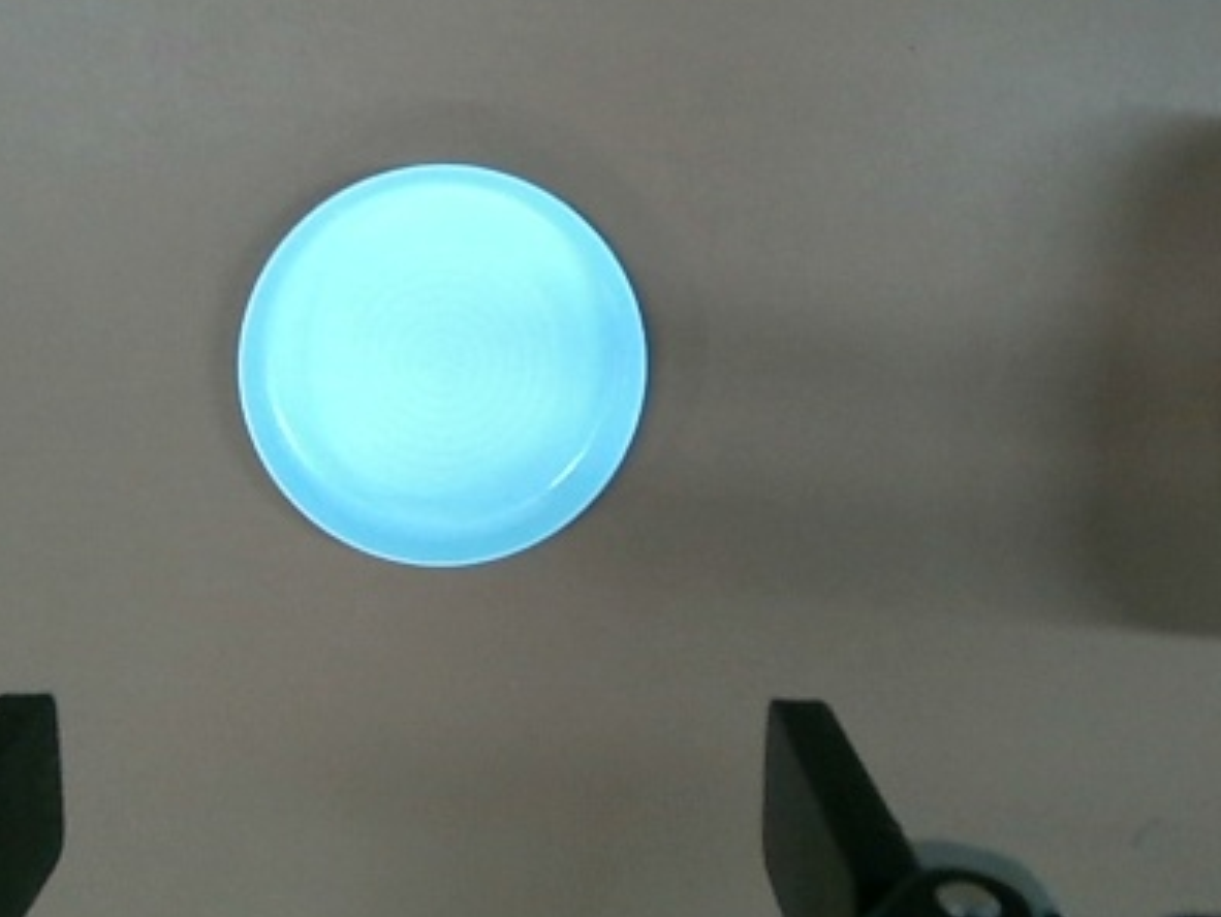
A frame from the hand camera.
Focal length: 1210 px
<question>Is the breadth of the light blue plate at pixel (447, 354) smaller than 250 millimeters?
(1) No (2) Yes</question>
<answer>(2)</answer>
